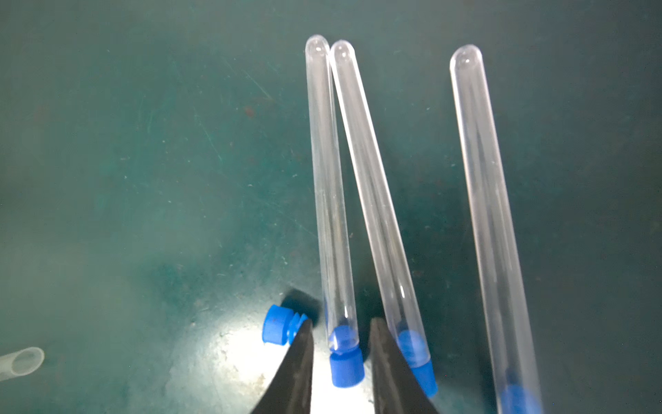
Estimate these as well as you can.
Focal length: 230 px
* **sideways move to the blue stopper at <348, 374>:** 0.003 metres right
* **sideways offset of the test tube at <394, 278> from fingertips:** 0.025 metres right
* **gripper advance to level with the test tube at <394, 278>:** 0.022 metres
* **Vertical direction from the tool axis to the blue stopper at <348, 374> in wrist view:** Down
